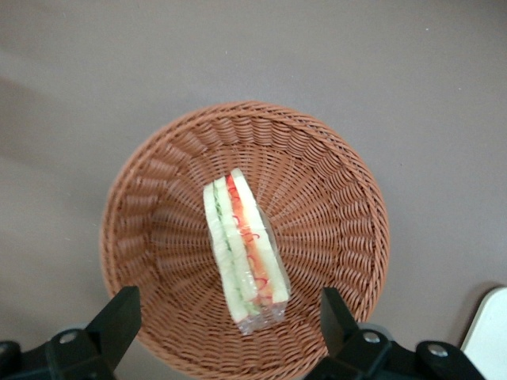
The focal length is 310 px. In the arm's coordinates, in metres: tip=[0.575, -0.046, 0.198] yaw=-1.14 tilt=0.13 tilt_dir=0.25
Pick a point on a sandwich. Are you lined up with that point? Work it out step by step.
Sandwich: at (245, 254)
Spot straight below the gripper: (238, 251)
Offset right in the picture ~ 0.006 m
Offset up in the picture ~ -0.003 m
Picture right, in the arm's axes = (cos(yaw), sin(yaw)) = (cos(-1.14), sin(-1.14)) = (0.418, -0.909)
Picture up, in the arm's axes = (-sin(yaw), cos(yaw)) = (0.909, 0.418)
Move = offset right * picture right + offset up * picture up = 0.006 * (0.418, -0.909) + (-0.003) * (0.909, 0.418) = (0.000, -0.007) m
Goal = tip + move = (0.575, -0.046) + (0.000, -0.007) = (0.575, -0.053) m
Length of the move = sqrt(0.000**2 + (-0.007)**2) = 0.007 m
Lined up (within 0.02 m)? 0.007 < 0.02, so yes
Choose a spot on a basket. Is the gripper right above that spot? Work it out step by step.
Basket: at (158, 175)
Spot straight below the gripper: (238, 251)
Offset right in the picture ~ -0.086 m
Offset up in the picture ~ 0.067 m
Picture right, in the arm's axes = (cos(yaw), sin(yaw)) = (cos(-1.14), sin(-1.14)) = (0.418, -0.909)
Picture up, in the arm's axes = (-sin(yaw), cos(yaw)) = (0.909, 0.418)
Move = offset right * picture right + offset up * picture up = -0.086 * (0.418, -0.909) + 0.067 * (0.909, 0.418) = (0.025, 0.106) m
Goal = tip + move = (0.575, -0.046) + (0.025, 0.106) = (0.600, 0.060) m
Length of the move = sqrt(0.025**2 + 0.106**2) = 0.109 m
Lined up (within 0.02 m)? 0.109 >= 0.02, so no
